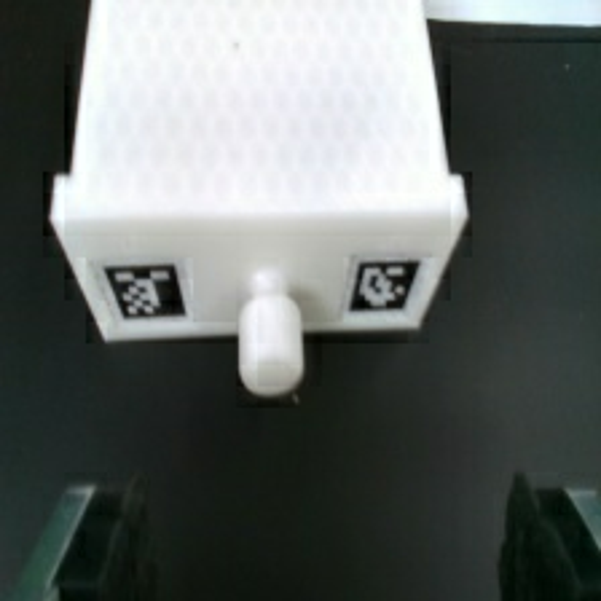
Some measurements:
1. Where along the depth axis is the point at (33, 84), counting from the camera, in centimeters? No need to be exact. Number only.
17
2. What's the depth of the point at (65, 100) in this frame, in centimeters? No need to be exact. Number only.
17
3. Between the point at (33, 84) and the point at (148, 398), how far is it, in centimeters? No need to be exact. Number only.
9
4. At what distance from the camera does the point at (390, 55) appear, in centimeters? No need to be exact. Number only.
13
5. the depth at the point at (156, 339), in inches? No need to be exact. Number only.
6
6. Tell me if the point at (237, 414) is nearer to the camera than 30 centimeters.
yes
